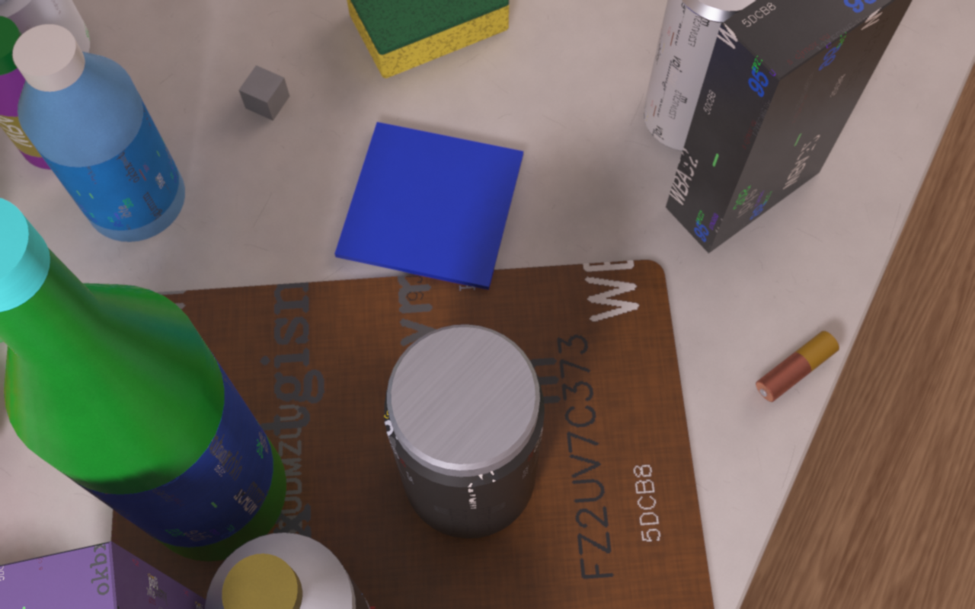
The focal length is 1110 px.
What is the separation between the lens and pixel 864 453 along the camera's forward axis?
1.249 meters

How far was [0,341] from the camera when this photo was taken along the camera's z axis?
0.632m

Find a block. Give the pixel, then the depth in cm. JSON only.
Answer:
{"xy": [264, 93], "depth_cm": 67.5}

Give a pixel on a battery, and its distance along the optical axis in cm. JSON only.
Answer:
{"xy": [797, 366], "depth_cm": 61.2}

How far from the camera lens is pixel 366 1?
2.258ft

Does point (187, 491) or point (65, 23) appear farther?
point (65, 23)

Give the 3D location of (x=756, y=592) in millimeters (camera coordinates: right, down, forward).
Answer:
(287, 308, 1190)

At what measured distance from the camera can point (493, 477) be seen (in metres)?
0.478

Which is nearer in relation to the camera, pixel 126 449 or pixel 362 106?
pixel 126 449

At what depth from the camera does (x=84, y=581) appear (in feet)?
1.252

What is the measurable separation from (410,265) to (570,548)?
185 millimetres

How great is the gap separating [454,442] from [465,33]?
0.325 m

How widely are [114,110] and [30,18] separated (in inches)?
4.79

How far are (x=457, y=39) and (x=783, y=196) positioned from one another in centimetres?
22.3

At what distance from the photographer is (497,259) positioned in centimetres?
65.3

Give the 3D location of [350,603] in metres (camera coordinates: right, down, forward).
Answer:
(-0.059, 0.129, 0.480)

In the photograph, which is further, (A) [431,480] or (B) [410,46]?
(B) [410,46]

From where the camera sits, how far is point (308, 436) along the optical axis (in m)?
0.609

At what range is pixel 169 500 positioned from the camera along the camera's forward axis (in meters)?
0.465
